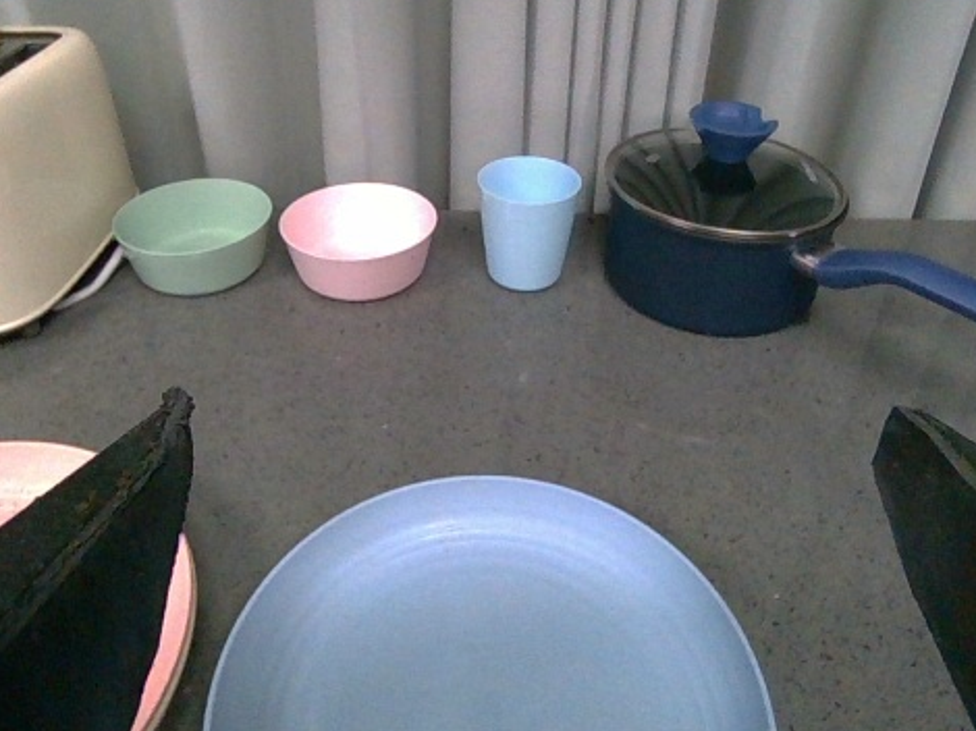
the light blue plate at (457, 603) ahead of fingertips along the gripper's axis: 175mm
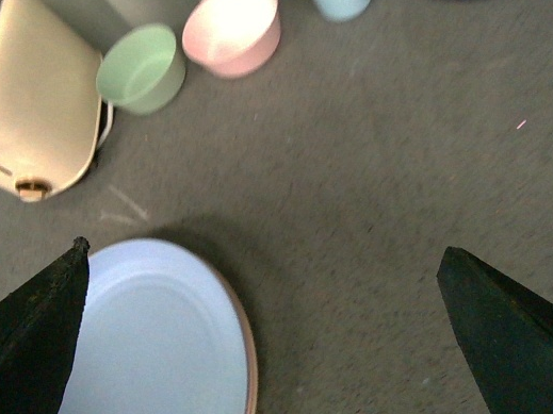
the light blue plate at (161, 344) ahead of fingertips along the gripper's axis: 156mm
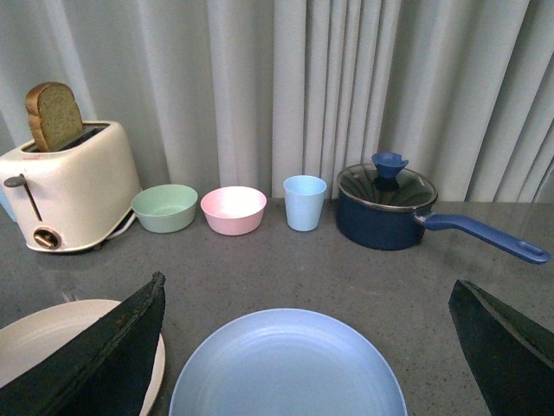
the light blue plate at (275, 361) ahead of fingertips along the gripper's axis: 175mm
